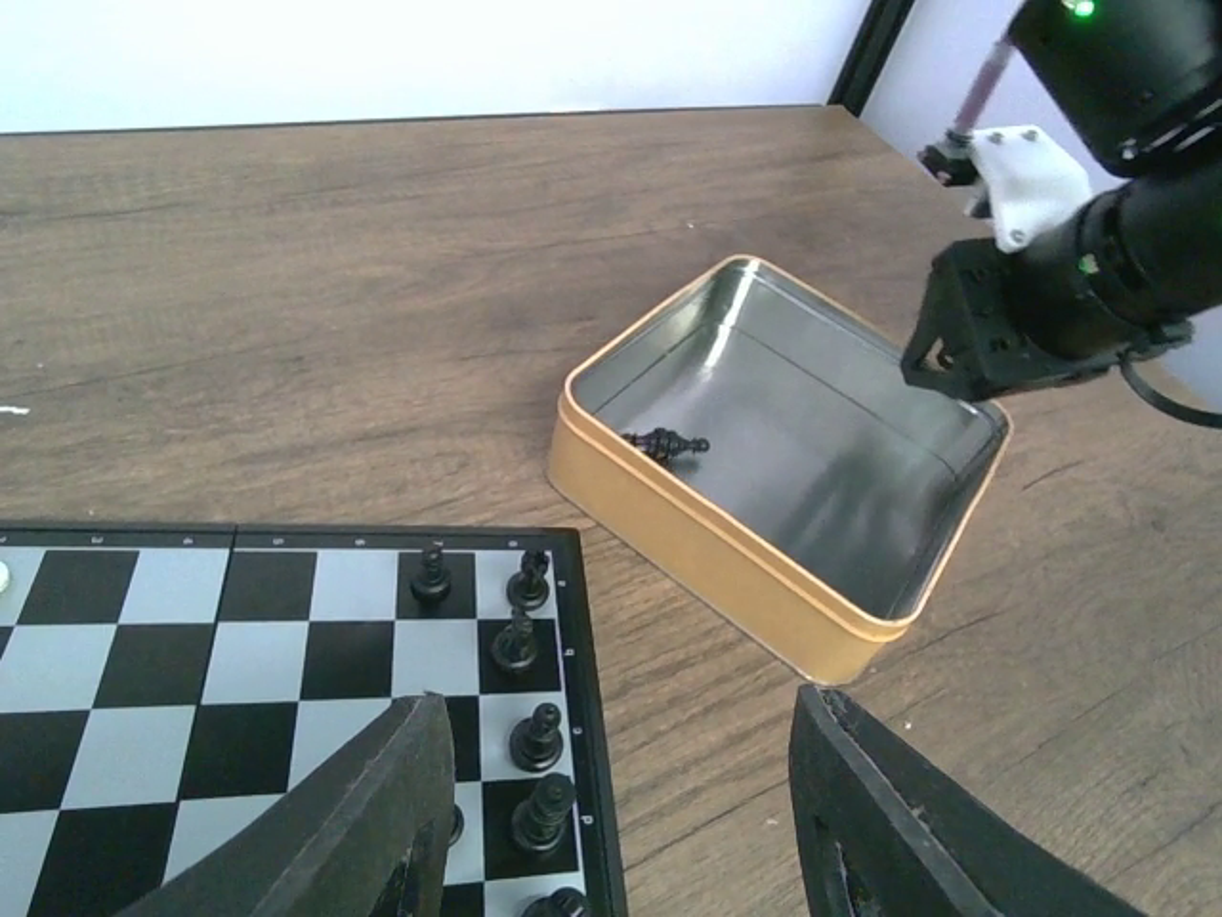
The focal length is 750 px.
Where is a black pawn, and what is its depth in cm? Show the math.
Location: (537, 744)
Edges: (510, 737), (562, 737)
Apparent span = 562 − 510 = 52 px
Real span ≈ 1.8 cm
Distance from the camera = focal length × real span ÷ apparent span = 750 × 1.8 ÷ 52 = 26.0 cm
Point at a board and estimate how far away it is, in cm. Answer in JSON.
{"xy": [188, 667], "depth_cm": 26.2}
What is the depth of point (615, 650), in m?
0.321
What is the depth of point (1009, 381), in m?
0.313
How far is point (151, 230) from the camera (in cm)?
42.7
